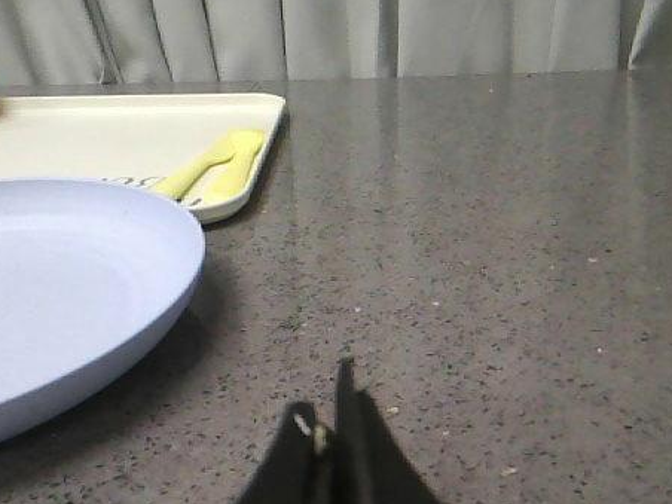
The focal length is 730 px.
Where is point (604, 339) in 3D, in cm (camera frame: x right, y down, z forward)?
(10.6, 3.5, 29.5)

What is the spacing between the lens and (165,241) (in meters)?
0.346

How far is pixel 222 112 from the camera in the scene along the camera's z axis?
62.6cm

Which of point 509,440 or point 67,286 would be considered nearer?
point 509,440

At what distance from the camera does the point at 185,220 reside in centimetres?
34.0

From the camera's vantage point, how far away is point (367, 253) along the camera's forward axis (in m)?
0.374

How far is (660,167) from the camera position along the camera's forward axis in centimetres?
47.7

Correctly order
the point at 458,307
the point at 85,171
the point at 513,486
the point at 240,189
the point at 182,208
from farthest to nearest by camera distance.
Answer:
the point at 85,171, the point at 240,189, the point at 182,208, the point at 458,307, the point at 513,486

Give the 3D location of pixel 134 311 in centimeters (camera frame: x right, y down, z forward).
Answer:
(-8.7, 2.6, 31.3)

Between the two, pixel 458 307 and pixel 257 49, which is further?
pixel 257 49

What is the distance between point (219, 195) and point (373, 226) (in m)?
0.096

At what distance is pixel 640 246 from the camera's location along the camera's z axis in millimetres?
372

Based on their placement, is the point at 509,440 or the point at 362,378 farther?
the point at 362,378

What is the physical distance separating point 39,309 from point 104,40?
496 mm

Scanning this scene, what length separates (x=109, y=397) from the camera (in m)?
0.269

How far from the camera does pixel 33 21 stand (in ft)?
2.457

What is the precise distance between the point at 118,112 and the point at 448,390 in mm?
467

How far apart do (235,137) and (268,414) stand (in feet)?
1.041

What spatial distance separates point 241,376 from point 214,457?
45 millimetres

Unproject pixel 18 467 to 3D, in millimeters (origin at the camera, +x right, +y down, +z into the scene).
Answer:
(-103, 70, 236)

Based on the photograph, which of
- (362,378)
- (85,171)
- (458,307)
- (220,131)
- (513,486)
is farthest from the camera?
(220,131)

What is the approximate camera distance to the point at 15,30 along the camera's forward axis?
0.754 metres

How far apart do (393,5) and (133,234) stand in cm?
45.5
